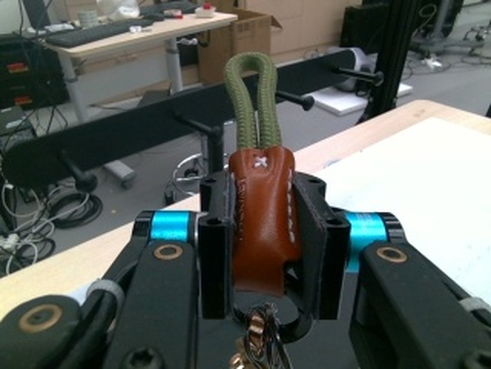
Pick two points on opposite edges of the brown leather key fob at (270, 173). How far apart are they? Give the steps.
Physical span ≈ 1.8 cm
Opposite edges: (233, 175), (293, 173)
Span in the image = √((293 − 233)² + (175 − 173)²) = 60 px
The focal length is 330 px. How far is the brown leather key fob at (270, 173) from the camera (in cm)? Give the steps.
Depth = focal length × physical span / span in the image = 330 × 1.8 / 60 = 9.9 cm
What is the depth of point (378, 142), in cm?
56.6
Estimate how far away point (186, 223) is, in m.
0.085
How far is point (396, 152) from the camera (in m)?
0.500
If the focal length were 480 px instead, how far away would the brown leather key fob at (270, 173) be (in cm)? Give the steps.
Depth = focal length × physical span / span in the image = 480 × 1.8 / 60 = 14.4 cm
